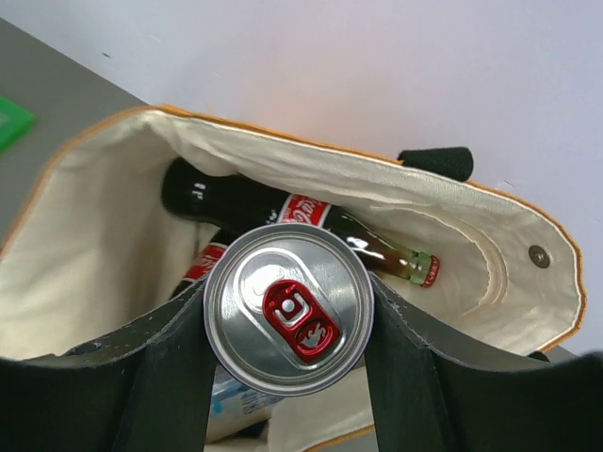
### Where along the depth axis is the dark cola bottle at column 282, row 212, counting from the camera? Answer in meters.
0.303 m

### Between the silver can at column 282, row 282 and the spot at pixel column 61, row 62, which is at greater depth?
The spot at pixel column 61, row 62

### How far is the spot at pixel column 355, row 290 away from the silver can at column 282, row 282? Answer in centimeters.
2.2 cm

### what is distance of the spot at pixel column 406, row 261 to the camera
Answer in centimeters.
30.7 cm

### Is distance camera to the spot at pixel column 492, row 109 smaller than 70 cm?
Yes

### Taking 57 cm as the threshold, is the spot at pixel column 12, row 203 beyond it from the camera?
No

